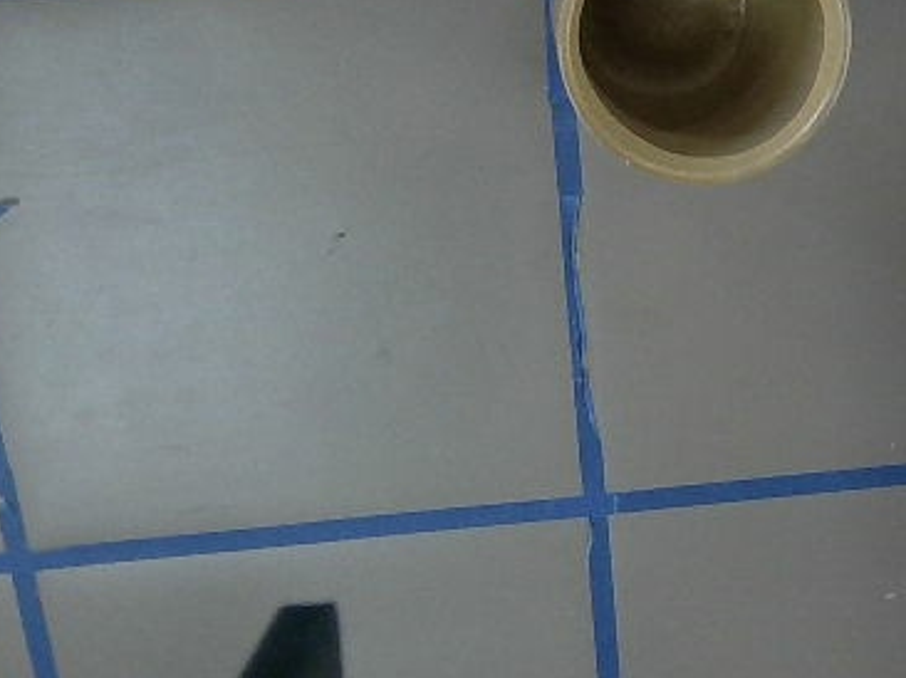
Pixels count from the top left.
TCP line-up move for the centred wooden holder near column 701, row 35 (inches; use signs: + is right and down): (1.0, -3.6)
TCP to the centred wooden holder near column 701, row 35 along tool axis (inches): 11.2
